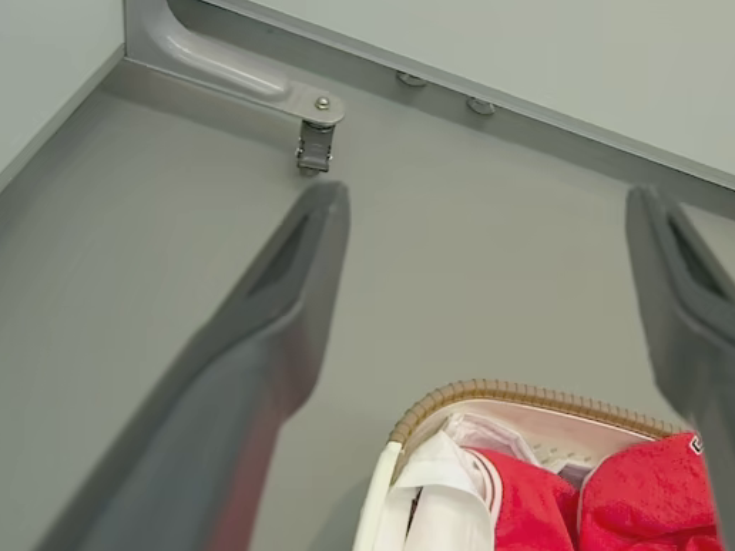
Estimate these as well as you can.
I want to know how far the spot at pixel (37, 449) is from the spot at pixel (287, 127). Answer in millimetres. roughly 422 mm
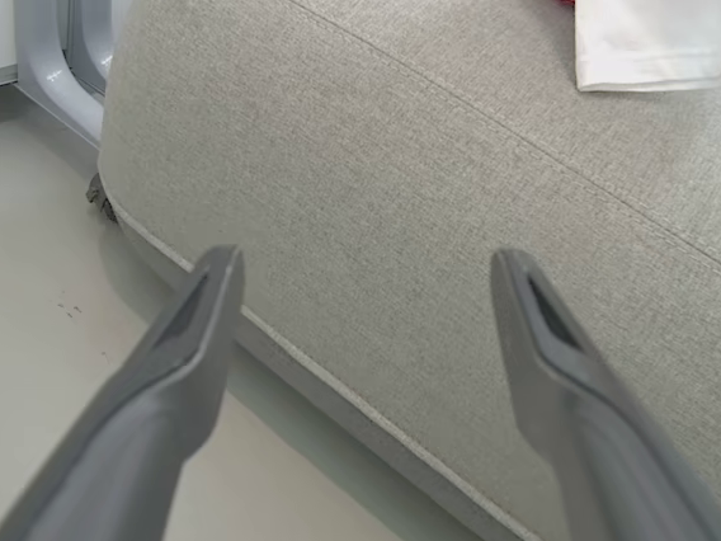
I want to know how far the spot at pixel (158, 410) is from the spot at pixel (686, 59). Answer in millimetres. roughly 370 mm
